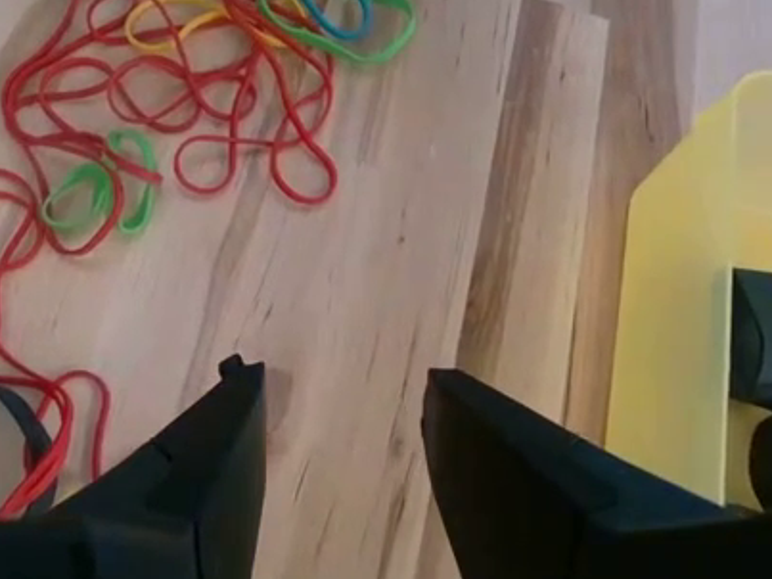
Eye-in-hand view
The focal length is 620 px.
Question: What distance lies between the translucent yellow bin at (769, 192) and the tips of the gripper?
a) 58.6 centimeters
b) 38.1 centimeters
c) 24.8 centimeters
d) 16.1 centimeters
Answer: c

